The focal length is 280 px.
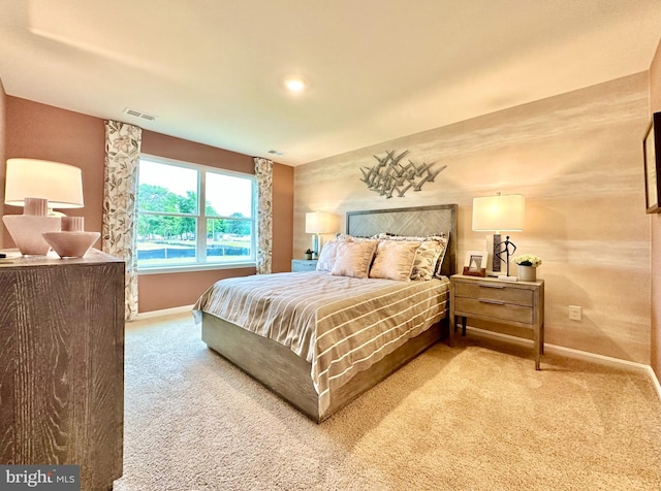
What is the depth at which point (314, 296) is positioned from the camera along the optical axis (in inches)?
78.1

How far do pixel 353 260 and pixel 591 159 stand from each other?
2299mm

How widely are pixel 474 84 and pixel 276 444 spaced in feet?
10.1

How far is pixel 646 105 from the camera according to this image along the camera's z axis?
223cm

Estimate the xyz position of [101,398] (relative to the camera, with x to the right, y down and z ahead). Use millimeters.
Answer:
(-767, 514, 939)

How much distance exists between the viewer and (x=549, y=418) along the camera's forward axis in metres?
1.69

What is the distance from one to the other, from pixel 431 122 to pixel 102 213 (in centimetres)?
403

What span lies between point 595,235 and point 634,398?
1.29 meters

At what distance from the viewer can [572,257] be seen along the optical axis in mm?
2564

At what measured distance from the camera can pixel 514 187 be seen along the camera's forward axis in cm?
286

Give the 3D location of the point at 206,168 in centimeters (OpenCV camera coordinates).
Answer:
(-187, -116, 421)

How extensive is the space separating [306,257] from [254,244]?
98cm

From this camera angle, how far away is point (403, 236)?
11.8 feet

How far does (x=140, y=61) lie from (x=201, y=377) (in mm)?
2510

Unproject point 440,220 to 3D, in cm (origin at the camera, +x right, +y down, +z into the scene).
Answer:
(132, -30, 336)

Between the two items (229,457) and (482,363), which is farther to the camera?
(482,363)

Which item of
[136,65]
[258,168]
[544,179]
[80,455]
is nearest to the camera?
[80,455]

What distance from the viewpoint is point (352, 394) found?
183 centimetres

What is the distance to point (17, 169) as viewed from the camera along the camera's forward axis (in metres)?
1.63

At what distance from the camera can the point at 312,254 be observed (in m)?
4.75

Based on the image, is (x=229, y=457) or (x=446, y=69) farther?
(x=446, y=69)

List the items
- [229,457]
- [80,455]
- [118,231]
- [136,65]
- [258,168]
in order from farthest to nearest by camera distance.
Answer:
[258,168] > [118,231] > [136,65] > [229,457] > [80,455]

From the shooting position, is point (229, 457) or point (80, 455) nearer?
point (80, 455)
